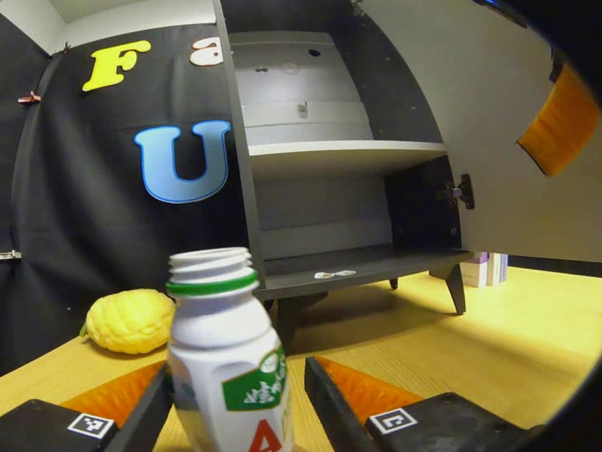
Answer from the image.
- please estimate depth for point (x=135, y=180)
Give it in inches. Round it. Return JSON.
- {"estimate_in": 28}
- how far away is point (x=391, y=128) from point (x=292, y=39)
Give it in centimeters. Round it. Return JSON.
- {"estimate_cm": 46}
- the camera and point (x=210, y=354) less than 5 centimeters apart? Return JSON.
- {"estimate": false}
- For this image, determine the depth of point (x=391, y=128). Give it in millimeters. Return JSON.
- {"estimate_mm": 593}
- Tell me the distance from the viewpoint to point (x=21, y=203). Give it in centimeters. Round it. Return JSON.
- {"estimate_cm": 53}
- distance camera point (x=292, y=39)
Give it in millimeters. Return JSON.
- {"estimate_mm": 654}
